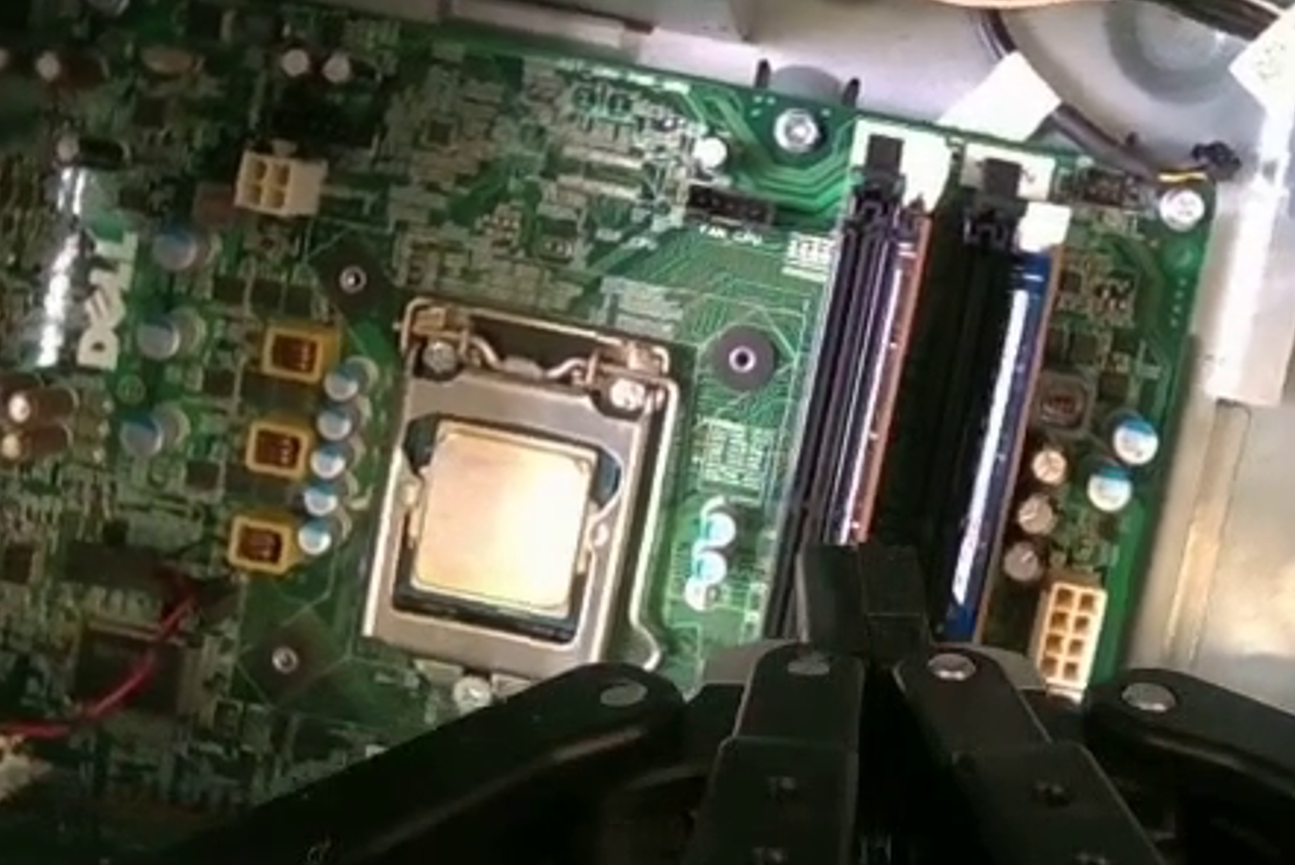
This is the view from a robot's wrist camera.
The physical width of the processor socket at (525, 467) comes out to 2.0 inches.
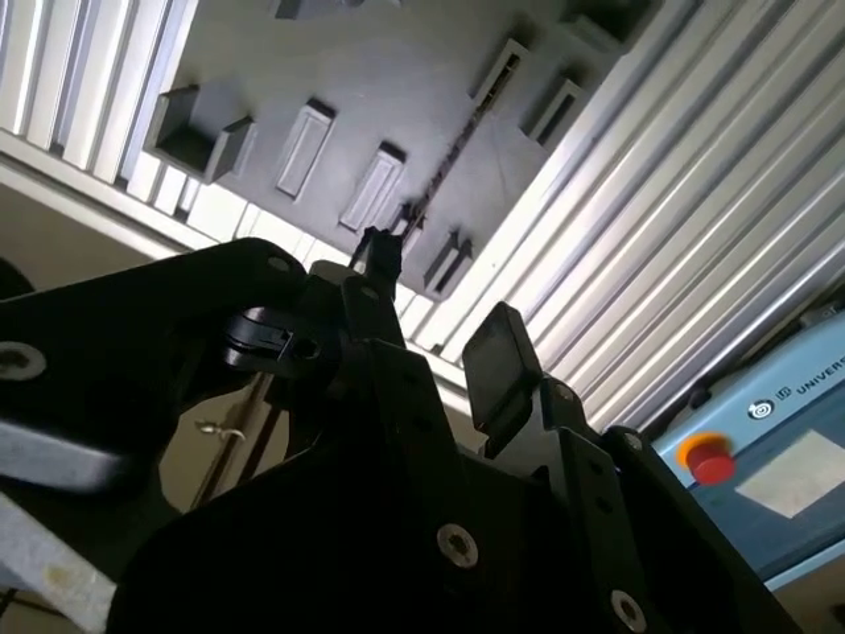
The physical width of the red button comes out to 1.1 inches.
